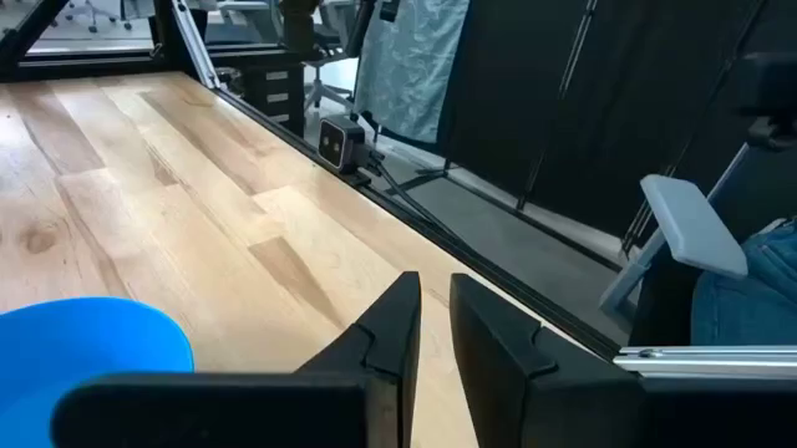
> Lateral offset, tool tip to the blue bowl seen at (87, 336)? (in centimetres) Round it. Reply in plain English.
Approximately 17 cm to the left.
> would 10 cm of forward travel leave the gripper short of the blue bowl seen at (87, 336)
Yes or no?
No
> In the camera on the hand, the blue bowl seen at (87, 336) is how much up or down from the gripper center line? (in centimetres) Round it. Reply in plain English.
Move 7 cm down.
